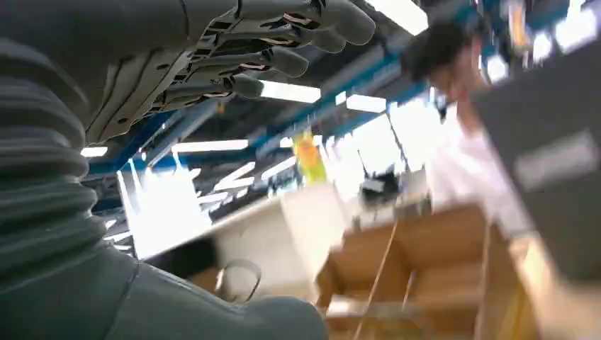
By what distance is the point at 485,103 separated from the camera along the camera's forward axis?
0.344 metres

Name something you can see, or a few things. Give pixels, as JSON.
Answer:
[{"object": "person", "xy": [468, 142]}]
